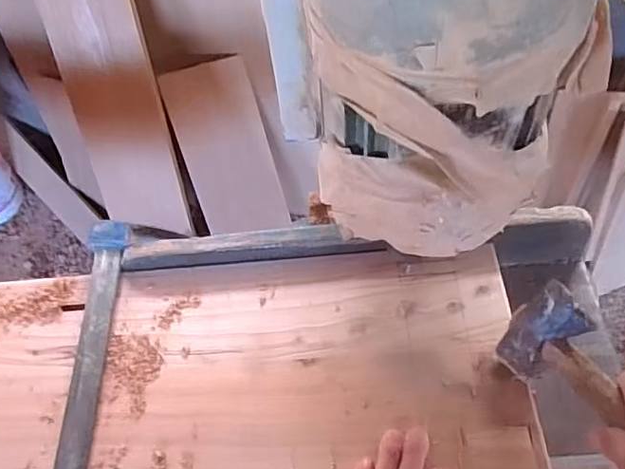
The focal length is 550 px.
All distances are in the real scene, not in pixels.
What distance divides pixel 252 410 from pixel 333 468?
0.094 meters

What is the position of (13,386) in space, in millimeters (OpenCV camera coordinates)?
(-307, 157, 556)

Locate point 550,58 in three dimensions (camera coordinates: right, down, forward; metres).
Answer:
(0.120, -0.087, 0.284)

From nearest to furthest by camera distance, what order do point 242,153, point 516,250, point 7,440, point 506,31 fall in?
point 506,31 < point 7,440 < point 516,250 < point 242,153

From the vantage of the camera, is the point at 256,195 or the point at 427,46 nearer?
the point at 427,46

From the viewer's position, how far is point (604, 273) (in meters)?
1.371

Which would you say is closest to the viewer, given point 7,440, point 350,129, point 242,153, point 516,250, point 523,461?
point 350,129

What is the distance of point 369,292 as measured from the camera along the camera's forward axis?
1.886ft

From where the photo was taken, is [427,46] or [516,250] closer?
[427,46]

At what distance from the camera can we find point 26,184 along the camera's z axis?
1.846 metres

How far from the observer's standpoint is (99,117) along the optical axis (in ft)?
4.213

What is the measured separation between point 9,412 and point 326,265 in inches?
13.98

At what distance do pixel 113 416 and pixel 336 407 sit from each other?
0.707ft

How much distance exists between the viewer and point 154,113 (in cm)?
132.7

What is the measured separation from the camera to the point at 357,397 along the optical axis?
50.8 centimetres

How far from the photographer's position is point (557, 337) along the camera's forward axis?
45.5 centimetres

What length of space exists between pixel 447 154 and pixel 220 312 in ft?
1.138

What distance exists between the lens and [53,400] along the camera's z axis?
0.541 metres

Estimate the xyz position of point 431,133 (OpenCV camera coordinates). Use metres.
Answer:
(0.063, -0.053, 0.297)

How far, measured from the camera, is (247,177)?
4.718 ft

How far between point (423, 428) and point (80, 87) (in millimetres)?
1103

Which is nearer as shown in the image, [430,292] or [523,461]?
[523,461]

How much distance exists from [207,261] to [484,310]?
11.83 inches
